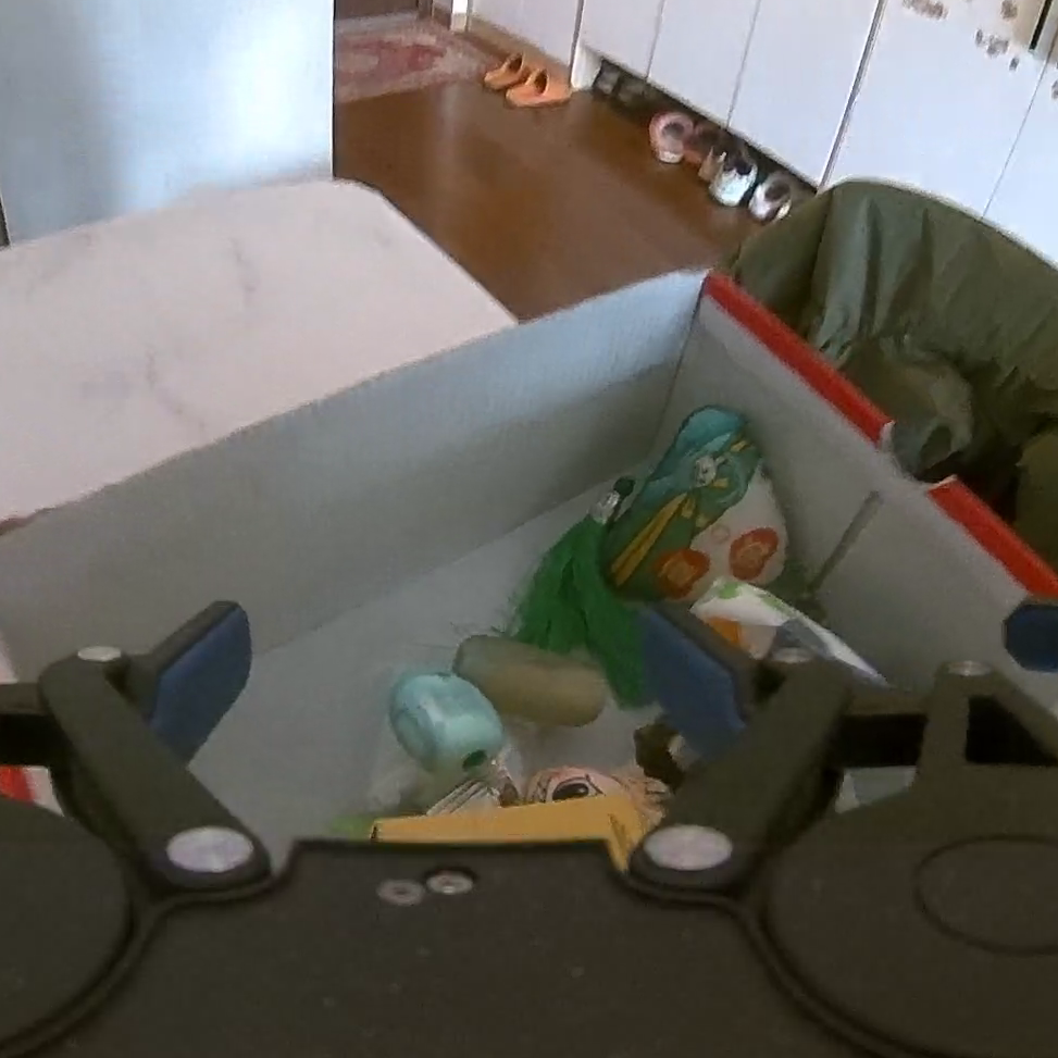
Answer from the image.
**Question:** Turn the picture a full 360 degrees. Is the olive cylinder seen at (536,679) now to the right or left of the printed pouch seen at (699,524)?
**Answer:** Left.

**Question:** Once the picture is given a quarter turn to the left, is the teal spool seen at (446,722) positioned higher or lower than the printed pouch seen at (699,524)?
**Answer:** Lower.

